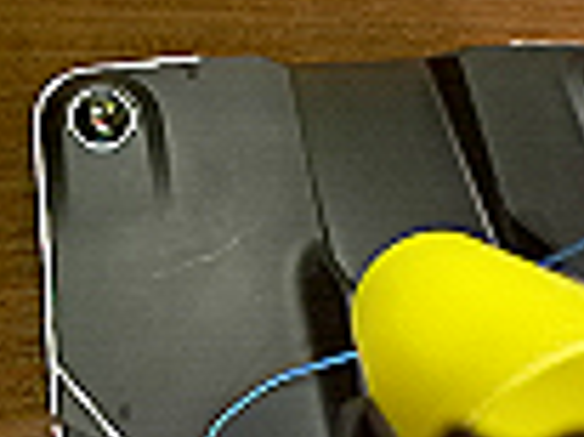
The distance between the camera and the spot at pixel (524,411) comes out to 16.9cm.
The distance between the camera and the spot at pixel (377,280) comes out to 18.2cm.
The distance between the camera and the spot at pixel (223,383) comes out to 39.8cm.
